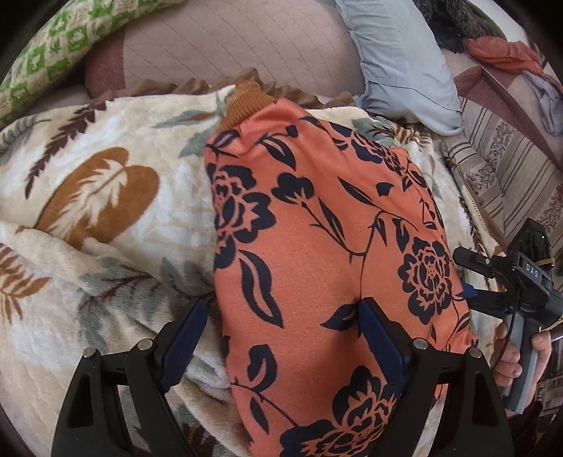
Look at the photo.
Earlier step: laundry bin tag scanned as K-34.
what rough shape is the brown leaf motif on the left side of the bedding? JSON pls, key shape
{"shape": "heart-like"}

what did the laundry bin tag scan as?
K-34

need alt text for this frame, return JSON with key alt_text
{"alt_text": "Orange fabric with a dark floral print lying on a leaf-patterned blanket, with pillows behind and black gripper fingers in front"}

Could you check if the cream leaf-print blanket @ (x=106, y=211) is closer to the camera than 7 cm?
no

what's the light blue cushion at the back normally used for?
It's normally used for resting your head or back on.

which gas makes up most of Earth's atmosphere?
Nitrogen

